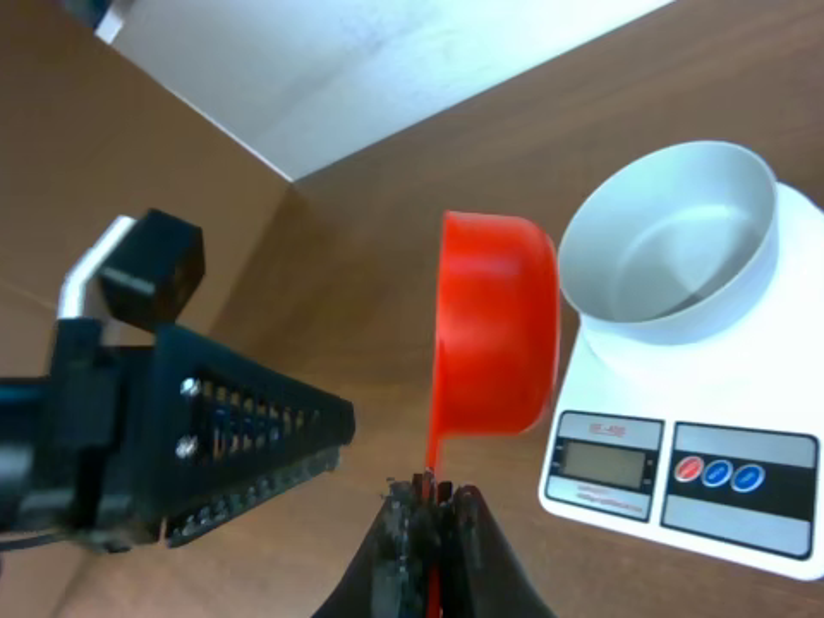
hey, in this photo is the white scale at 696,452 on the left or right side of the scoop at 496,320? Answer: right
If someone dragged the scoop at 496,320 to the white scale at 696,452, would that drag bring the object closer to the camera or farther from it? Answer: farther
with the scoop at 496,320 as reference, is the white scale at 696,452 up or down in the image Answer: down
